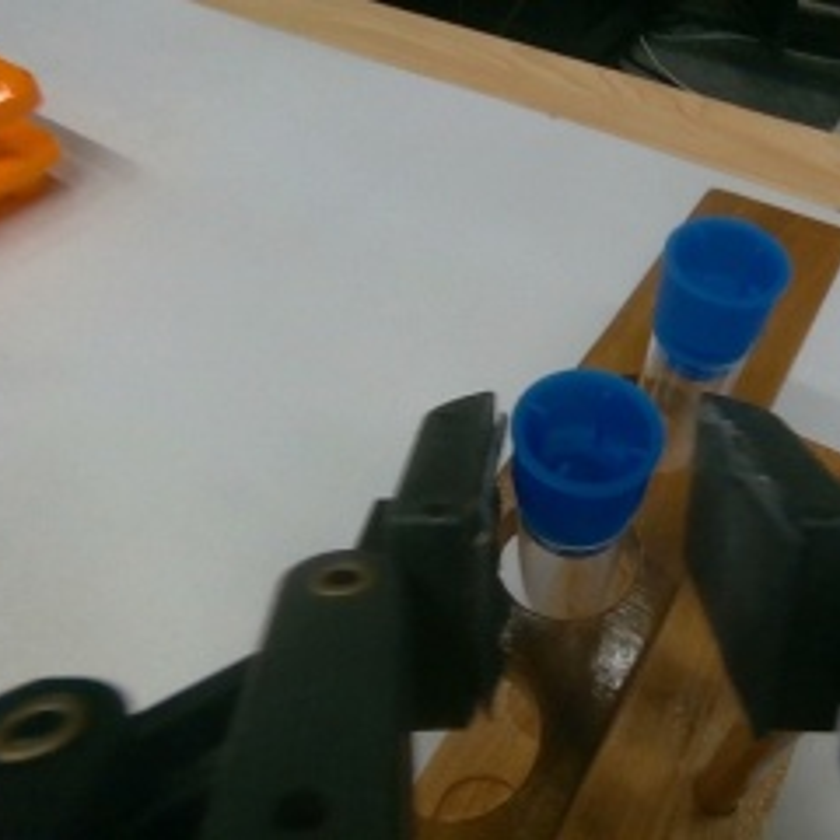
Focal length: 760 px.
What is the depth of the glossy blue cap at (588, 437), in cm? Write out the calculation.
Physical span ≈ 1.9 cm
Edges: (588, 372), (588, 551)
Span in the image = 551 − 372 = 179 px
Distance from the camera = focal length × physical span ÷ span in the image = 760 × 1.9 ÷ 179 = 8.1 cm
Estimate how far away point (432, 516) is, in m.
0.073
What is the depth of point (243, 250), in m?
0.301
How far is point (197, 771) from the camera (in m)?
0.062
